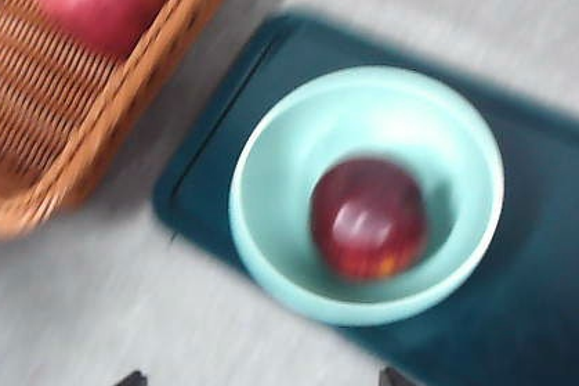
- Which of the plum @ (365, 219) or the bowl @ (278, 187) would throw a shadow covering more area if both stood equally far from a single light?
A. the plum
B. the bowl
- B. the bowl
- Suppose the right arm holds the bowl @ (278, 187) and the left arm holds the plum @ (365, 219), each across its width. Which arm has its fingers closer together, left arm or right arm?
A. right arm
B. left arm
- B. left arm
